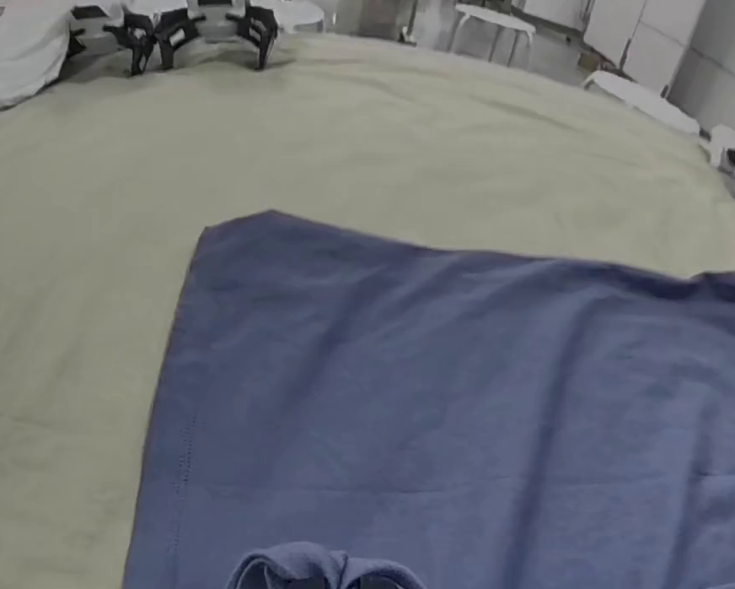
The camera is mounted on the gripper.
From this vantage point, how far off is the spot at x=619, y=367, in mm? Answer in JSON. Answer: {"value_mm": 254}
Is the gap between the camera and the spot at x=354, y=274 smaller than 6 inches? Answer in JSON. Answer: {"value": false}
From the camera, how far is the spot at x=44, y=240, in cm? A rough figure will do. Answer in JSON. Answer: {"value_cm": 26}
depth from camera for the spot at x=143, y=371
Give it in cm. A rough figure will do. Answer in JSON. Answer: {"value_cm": 20}
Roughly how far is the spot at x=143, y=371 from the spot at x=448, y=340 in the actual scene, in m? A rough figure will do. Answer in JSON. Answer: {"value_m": 0.15}
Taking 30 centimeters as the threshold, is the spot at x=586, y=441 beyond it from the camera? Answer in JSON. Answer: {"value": false}
